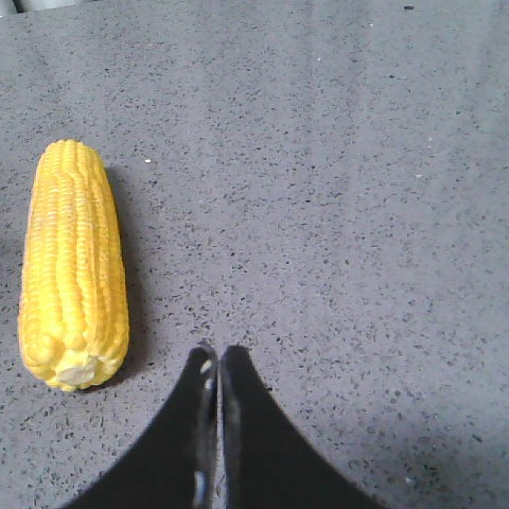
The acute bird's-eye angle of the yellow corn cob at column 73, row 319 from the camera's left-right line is 78 deg.
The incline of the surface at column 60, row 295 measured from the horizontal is 5 deg.
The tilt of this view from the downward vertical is 38 deg.
